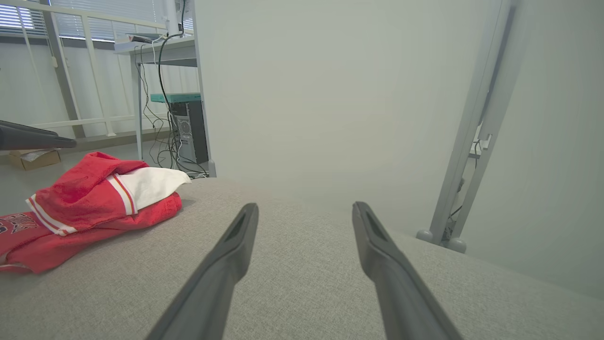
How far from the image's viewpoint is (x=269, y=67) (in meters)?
0.760

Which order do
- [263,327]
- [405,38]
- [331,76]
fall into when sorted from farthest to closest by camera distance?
[331,76] → [405,38] → [263,327]

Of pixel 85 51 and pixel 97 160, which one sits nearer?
pixel 97 160

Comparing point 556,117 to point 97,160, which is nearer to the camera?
point 97,160

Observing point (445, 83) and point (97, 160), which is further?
point (445, 83)

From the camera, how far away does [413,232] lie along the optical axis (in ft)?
2.040

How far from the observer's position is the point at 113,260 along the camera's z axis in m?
0.275

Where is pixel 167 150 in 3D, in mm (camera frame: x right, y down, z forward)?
(-1188, -174, 2087)

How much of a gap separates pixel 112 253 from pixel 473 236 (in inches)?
27.56

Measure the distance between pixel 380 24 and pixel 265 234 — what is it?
0.531 metres

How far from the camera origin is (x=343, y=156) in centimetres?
68.7

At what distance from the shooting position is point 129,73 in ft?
7.183

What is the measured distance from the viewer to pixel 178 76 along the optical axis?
235.8cm

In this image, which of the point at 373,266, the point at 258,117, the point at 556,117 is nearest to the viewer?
the point at 373,266

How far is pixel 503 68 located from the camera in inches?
17.36

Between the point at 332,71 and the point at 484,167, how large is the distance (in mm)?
432

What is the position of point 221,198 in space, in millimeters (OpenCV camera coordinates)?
(-155, 56, 462)

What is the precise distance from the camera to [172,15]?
41.52 inches

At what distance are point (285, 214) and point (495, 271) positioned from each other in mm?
309

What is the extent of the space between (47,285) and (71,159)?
2.185 m

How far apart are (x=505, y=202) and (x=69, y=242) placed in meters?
0.750

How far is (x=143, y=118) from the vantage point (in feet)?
7.505

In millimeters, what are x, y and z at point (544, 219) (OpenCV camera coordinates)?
(497, 101, 455)
